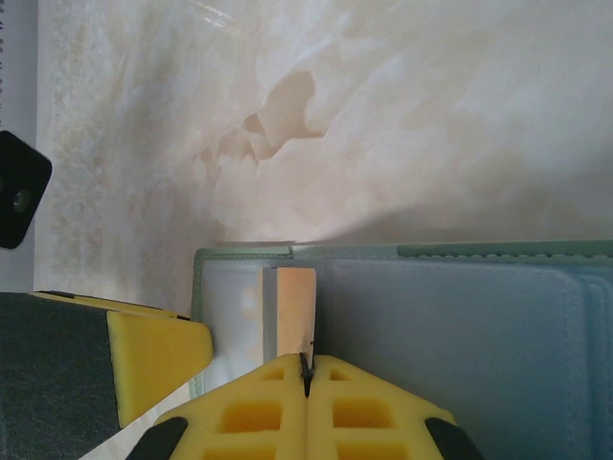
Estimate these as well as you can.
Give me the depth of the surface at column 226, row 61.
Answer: That's 16.3 cm.
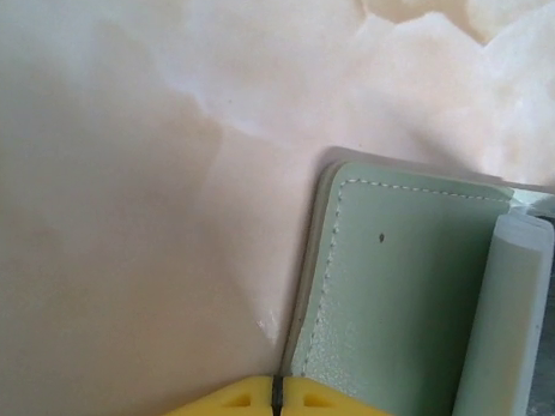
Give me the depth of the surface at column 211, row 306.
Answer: That's 8.1 cm.
